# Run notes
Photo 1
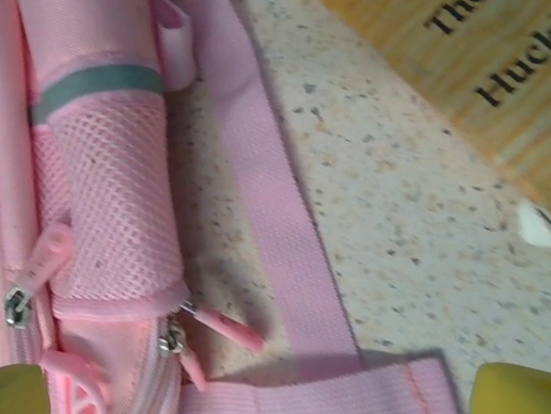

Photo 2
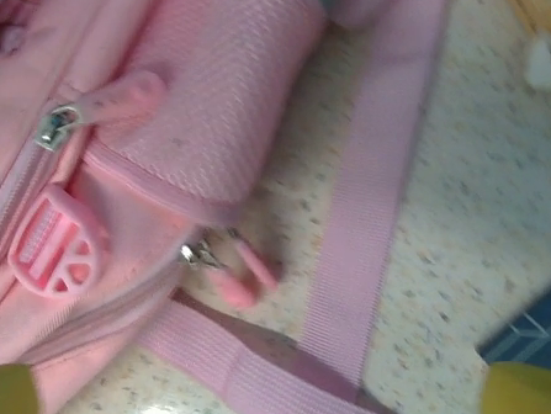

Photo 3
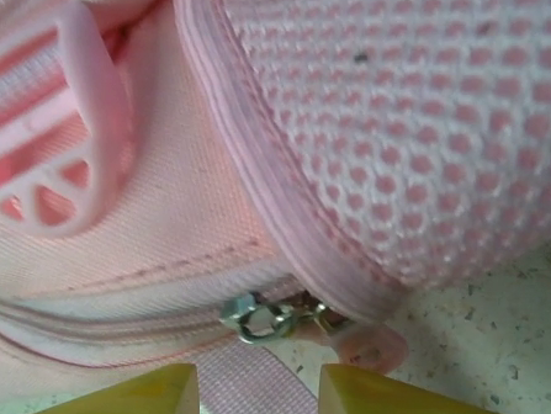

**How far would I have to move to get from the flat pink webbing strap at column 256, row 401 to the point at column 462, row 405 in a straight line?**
127 millimetres

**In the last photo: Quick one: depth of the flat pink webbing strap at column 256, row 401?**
186 millimetres

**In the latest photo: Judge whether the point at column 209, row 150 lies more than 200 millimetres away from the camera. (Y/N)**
N

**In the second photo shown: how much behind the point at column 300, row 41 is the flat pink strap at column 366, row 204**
27 millimetres

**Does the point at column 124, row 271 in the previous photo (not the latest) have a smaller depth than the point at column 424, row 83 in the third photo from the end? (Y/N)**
N

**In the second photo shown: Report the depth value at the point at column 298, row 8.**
150 millimetres

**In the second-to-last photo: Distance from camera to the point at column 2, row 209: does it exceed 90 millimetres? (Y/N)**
Y

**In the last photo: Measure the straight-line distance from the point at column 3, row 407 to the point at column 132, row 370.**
226 millimetres

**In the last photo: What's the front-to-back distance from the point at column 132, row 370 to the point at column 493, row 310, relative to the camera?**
51 millimetres

